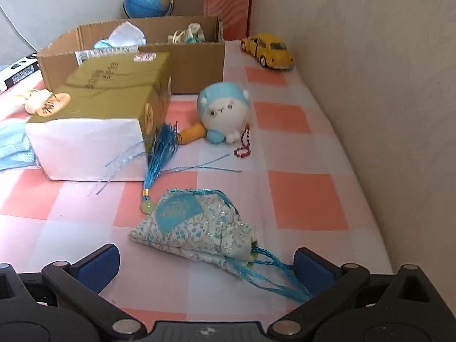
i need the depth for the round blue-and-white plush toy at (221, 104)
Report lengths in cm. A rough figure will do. Approximately 22 centimeters.
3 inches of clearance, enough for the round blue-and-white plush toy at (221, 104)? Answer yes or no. yes
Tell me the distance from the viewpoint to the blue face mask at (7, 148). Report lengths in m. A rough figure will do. About 0.19 meters.
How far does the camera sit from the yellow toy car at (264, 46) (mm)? Its depth is about 364 millimeters.
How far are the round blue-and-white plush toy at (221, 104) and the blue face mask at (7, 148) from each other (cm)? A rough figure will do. Somewhere around 20 centimeters.
